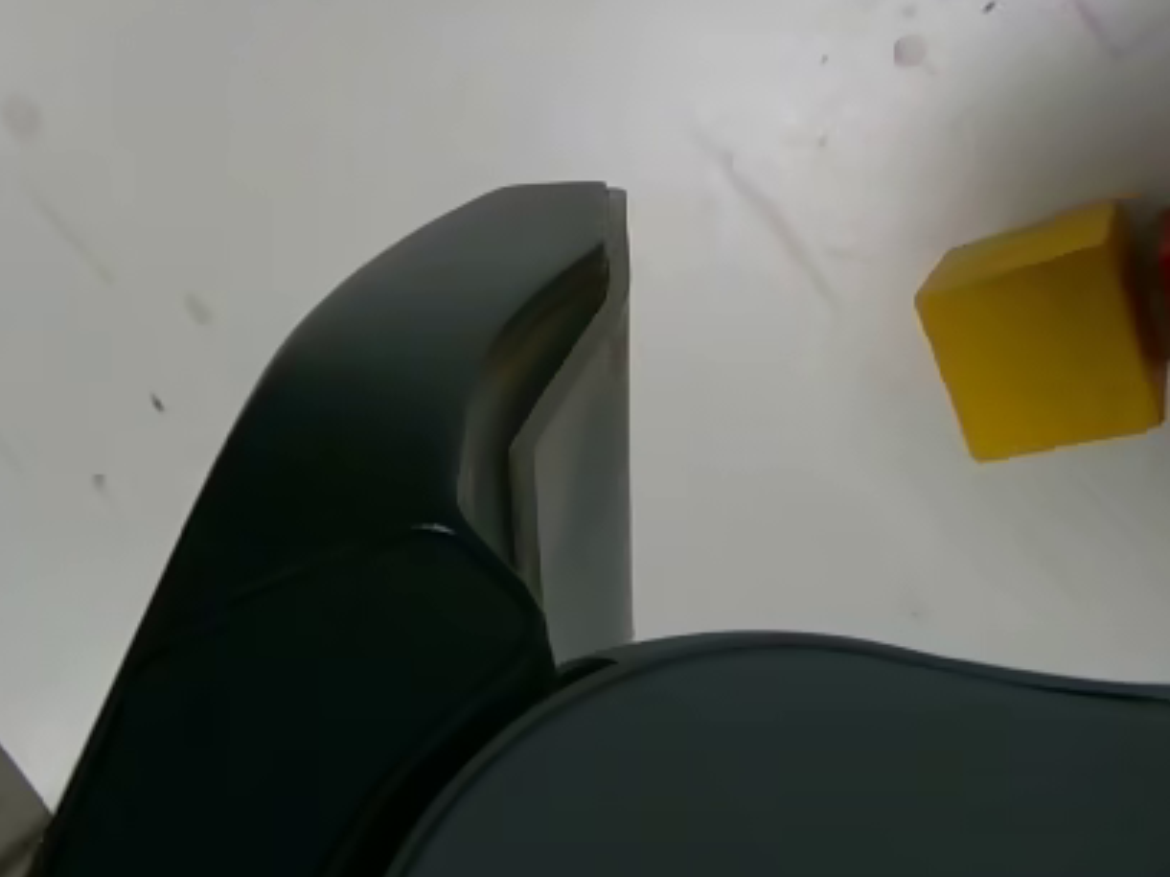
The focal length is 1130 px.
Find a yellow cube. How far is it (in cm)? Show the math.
Position in the image: (1047, 332)
Endpoints: (942, 374), (1148, 308)
Apparent size = √((1148 − 942)² + (374 − 308)²) = 216 px
Physical size ≈ 4.2 cm
Depth = focal length × physical size / apparent size = 1130 × 4.2 / 216 = 22.0 cm
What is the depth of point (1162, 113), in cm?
23.4
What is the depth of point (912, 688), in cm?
6.0
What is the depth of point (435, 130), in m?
0.320
